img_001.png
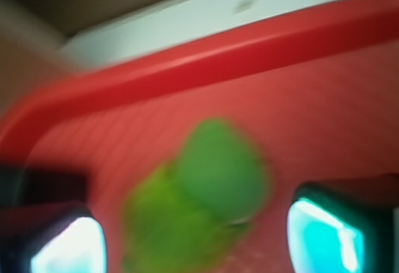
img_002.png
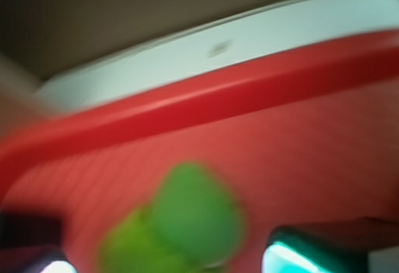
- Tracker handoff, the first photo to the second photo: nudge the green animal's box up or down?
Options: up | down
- down
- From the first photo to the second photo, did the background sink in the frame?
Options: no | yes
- yes
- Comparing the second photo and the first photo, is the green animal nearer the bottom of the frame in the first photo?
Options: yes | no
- no
